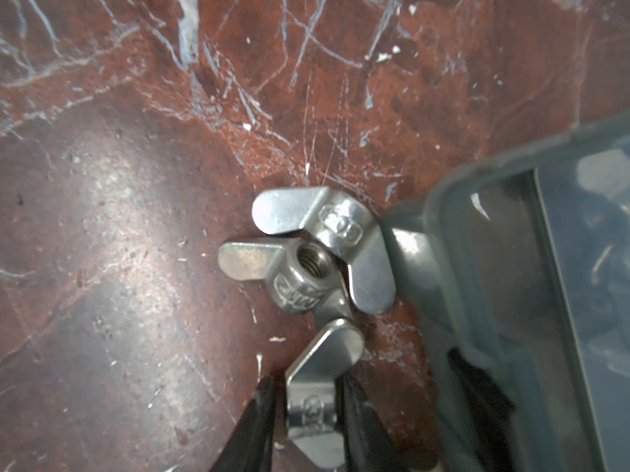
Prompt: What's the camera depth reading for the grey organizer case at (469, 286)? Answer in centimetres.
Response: 5.5 centimeters

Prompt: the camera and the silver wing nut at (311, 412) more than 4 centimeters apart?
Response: yes

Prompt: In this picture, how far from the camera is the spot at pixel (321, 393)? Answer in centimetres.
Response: 8.7 centimeters

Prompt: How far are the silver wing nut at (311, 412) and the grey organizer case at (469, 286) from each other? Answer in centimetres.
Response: 6.3 centimeters

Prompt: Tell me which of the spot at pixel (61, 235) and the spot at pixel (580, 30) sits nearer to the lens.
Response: the spot at pixel (61, 235)

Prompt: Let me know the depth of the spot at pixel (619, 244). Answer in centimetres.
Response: 9.7 centimeters

